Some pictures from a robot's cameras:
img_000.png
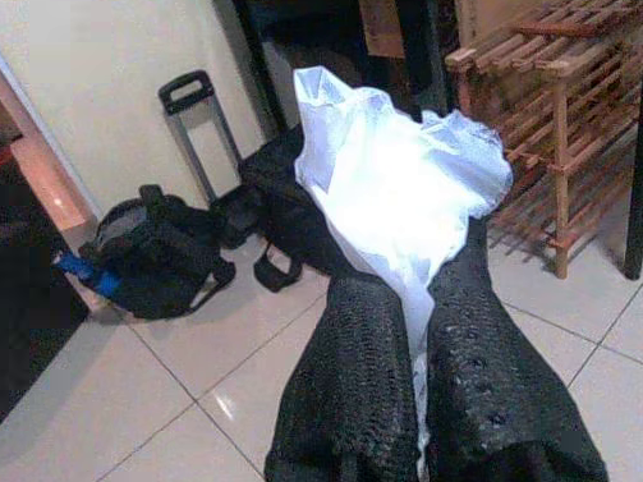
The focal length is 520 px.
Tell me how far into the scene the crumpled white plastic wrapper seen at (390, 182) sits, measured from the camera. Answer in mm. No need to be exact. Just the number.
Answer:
92
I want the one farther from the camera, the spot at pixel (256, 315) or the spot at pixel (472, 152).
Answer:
spot at pixel (256, 315)
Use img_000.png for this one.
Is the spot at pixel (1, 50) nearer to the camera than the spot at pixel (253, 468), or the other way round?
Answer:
spot at pixel (253, 468)
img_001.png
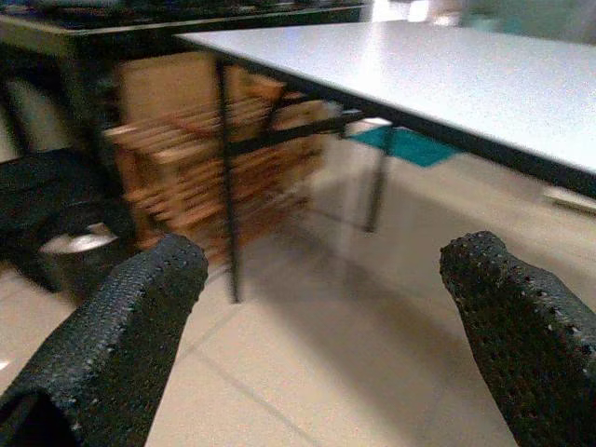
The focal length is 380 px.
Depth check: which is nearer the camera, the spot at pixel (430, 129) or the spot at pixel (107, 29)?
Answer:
spot at pixel (430, 129)
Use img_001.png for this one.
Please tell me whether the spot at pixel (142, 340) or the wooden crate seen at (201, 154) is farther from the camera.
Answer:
wooden crate seen at (201, 154)
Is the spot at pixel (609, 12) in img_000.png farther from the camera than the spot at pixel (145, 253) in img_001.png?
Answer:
yes
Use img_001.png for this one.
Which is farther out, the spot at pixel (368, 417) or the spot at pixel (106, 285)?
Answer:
spot at pixel (368, 417)
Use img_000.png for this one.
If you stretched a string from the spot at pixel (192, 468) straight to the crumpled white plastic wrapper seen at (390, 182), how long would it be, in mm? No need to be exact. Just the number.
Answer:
925
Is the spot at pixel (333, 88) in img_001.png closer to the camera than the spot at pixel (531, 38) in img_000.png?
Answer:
yes
